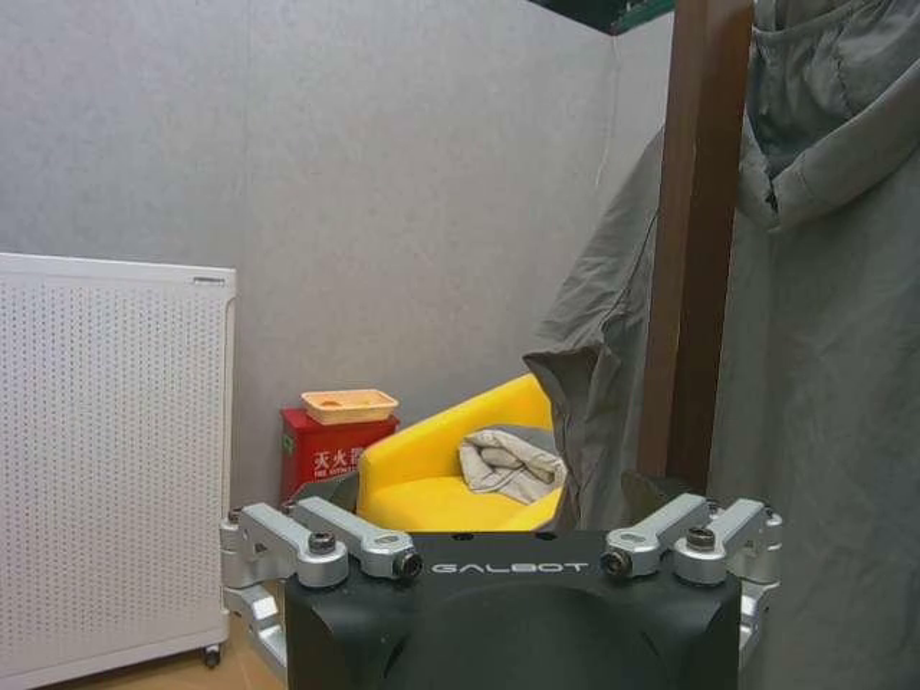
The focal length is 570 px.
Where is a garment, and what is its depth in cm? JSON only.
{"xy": [509, 460], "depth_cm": 175.5}
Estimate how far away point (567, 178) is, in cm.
238.6
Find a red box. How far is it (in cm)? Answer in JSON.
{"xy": [318, 453], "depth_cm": 174.6}
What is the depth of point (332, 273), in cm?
191.1
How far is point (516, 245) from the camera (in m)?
2.296
